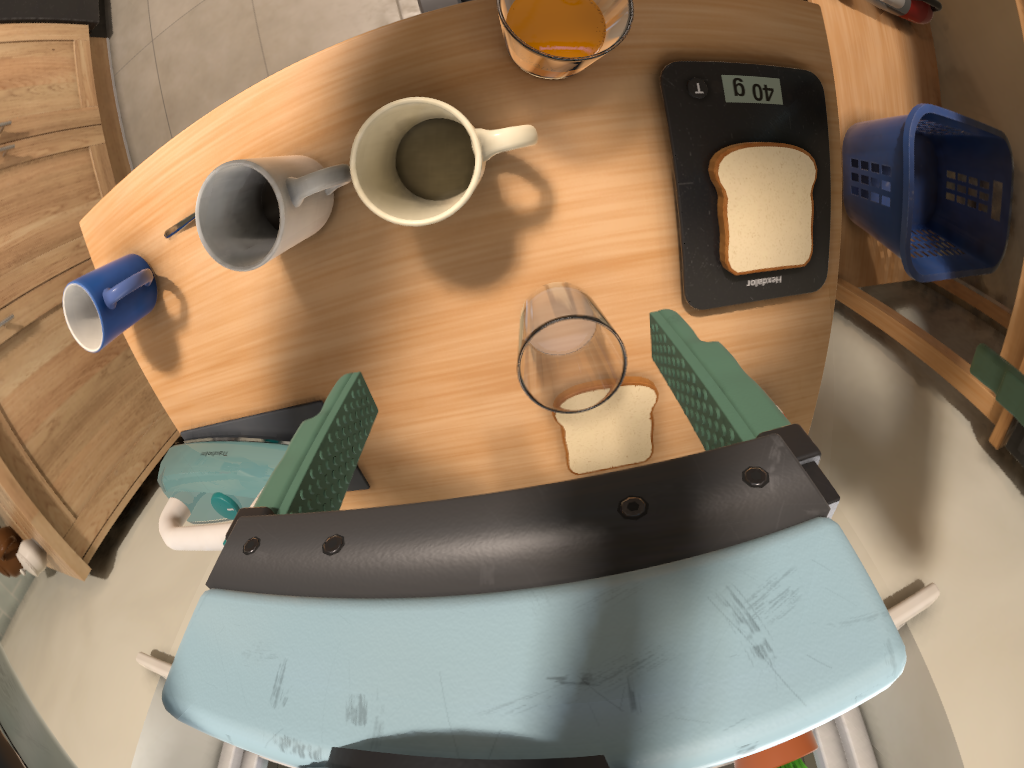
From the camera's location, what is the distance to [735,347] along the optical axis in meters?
0.38

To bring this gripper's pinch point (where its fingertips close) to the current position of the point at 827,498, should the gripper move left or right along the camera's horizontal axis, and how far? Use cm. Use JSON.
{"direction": "right", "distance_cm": 6.3}

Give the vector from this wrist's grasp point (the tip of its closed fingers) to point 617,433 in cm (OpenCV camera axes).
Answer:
(11.4, 6.0, 26.9)

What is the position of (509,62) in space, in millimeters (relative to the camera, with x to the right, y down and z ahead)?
(-2, -248, 248)

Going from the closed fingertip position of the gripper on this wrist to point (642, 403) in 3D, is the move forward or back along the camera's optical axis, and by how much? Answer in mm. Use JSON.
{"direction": "forward", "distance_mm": 249}

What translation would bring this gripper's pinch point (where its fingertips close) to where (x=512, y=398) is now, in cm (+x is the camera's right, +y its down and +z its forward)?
(0.3, 2.2, 25.9)

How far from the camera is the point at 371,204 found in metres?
0.22

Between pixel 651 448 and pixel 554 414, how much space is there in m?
0.12

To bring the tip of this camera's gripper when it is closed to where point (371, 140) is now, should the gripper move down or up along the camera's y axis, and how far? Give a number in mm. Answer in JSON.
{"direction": "up", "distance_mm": 146}

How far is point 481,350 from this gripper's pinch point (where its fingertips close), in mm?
233

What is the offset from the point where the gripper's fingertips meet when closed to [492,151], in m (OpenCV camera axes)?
(-0.009, -0.131, 0.064)

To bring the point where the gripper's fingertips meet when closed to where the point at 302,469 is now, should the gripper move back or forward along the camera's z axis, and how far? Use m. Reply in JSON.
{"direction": "back", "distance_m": 0.047}

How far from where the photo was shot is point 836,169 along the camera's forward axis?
27.5 centimetres

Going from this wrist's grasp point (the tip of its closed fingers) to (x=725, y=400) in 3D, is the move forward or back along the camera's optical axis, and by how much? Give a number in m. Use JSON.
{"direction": "back", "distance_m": 0.061}

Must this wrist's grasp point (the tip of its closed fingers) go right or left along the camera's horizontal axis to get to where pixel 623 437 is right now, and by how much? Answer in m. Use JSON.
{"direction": "right", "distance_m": 0.122}

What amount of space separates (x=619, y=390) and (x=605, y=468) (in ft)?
0.34

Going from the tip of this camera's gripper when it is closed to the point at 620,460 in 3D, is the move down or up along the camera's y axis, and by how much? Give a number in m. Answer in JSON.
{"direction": "down", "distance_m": 0.093}

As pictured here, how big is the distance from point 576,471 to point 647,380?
0.432ft

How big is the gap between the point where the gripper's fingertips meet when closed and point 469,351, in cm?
23.4

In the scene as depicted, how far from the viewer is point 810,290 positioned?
32.7 centimetres
